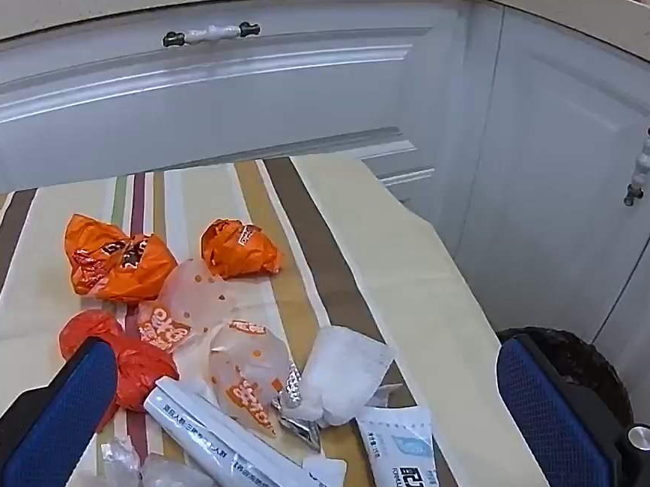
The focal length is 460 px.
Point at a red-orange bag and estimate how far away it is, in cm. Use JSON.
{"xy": [234, 247], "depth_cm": 32.9}
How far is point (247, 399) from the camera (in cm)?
22.7
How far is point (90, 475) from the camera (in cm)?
20.5
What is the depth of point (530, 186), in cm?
65.5
